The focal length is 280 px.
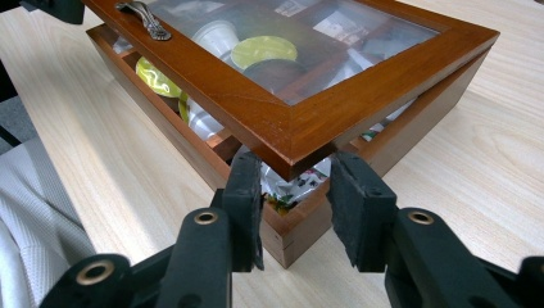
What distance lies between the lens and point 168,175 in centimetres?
20.5

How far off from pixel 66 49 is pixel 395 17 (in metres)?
0.358

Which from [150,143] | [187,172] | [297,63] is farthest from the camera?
[150,143]

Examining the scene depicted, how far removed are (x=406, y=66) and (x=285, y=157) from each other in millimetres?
99

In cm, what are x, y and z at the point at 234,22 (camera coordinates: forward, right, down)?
(21.9, -3.0, -10.4)

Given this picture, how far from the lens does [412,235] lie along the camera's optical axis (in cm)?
6.2

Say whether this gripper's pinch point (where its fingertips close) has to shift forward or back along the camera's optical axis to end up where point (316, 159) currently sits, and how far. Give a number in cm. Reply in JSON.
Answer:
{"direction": "back", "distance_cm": 2.7}

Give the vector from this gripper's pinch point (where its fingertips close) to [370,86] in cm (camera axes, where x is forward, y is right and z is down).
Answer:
(0.3, 3.2, -3.4)

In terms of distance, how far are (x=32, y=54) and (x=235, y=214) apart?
1.296 ft

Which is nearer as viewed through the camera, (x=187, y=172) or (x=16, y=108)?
(x=187, y=172)

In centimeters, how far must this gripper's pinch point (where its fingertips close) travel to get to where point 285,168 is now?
3.2

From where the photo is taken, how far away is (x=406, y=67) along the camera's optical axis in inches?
5.42

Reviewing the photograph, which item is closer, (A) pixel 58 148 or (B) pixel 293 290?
(B) pixel 293 290

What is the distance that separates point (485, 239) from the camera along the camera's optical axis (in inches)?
6.37

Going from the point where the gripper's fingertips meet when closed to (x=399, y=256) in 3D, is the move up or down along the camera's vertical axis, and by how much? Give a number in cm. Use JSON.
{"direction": "down", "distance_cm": 1.9}

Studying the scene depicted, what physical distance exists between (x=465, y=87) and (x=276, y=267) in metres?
0.191

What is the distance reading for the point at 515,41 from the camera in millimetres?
277

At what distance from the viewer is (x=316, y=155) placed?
84mm

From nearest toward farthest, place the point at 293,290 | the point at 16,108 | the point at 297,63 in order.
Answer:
the point at 293,290, the point at 297,63, the point at 16,108

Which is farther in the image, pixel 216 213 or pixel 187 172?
pixel 187 172

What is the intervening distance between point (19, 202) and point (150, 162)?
175 mm

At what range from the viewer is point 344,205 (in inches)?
3.31

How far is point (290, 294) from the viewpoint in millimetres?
150

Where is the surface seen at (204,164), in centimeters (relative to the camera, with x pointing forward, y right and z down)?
(15.7, -3.8, 0.6)

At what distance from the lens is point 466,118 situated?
0.220 meters

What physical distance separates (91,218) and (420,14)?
276 millimetres

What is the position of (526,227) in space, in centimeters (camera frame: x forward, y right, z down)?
(16.4, 15.1, 4.4)
